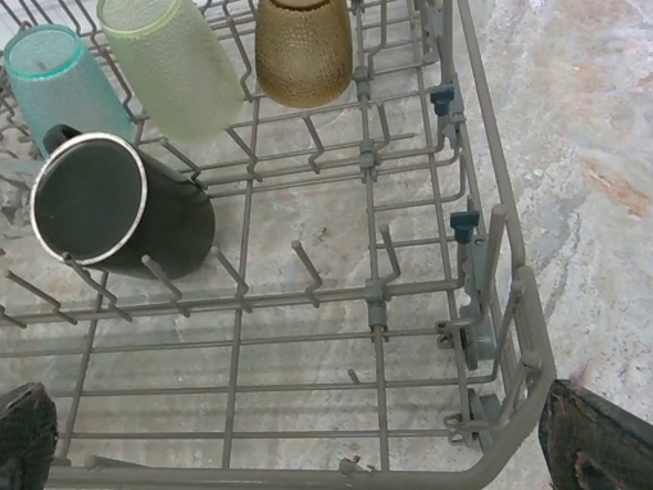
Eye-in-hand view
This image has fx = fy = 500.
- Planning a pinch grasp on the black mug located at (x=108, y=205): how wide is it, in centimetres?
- Best guess: 7.2 cm.
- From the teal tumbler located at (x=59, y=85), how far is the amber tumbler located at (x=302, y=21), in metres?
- 0.173 m
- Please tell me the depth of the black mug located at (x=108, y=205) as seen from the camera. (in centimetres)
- Approximately 28.7 cm.
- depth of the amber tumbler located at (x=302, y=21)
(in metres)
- The depth is 0.309 m.
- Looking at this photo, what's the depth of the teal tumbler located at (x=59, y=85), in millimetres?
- About 345 mm.
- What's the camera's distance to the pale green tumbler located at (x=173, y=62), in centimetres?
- 33.5 cm.
